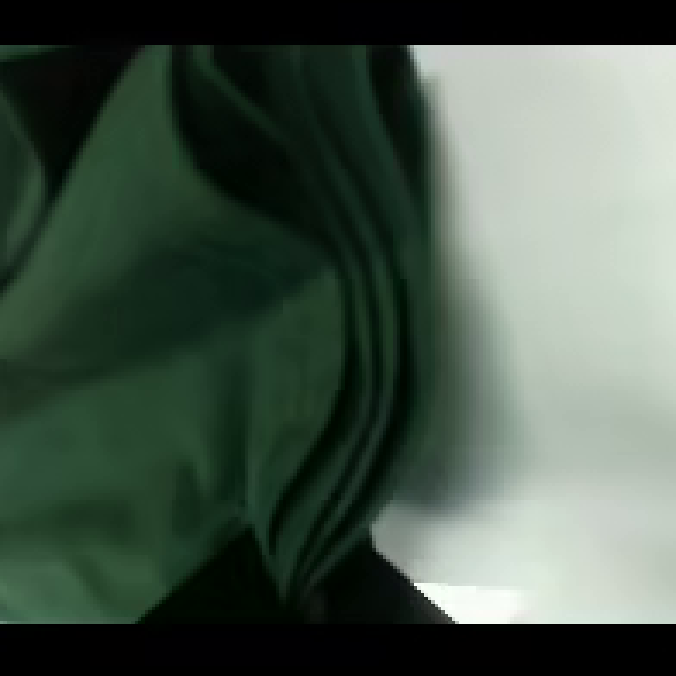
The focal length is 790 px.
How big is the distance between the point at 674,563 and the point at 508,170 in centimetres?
7.1

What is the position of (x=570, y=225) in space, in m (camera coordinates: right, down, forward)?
(0.035, -0.017, 0.122)

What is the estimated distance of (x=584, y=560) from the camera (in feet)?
0.478

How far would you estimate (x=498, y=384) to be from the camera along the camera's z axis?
0.141 meters

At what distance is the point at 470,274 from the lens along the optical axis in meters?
0.137

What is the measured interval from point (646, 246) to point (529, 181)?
0.064ft

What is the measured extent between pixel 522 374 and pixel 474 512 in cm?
3.5

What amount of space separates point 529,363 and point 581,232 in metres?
0.025

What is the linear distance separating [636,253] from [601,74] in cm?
2.6

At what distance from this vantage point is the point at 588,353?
5.07 inches

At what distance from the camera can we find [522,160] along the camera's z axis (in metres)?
0.122

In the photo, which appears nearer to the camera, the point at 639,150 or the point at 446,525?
the point at 639,150

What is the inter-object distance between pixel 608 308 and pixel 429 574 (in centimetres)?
7.7

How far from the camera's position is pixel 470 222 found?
0.431 ft

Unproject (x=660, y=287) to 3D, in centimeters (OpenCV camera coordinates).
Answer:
(4.6, -0.7, 11.8)

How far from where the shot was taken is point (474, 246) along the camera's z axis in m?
0.133

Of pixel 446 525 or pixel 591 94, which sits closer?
pixel 591 94

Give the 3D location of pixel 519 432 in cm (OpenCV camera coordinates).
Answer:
(3.2, 1.7, 14.3)

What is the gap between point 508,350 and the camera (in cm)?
13.7

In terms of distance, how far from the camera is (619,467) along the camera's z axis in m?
0.134
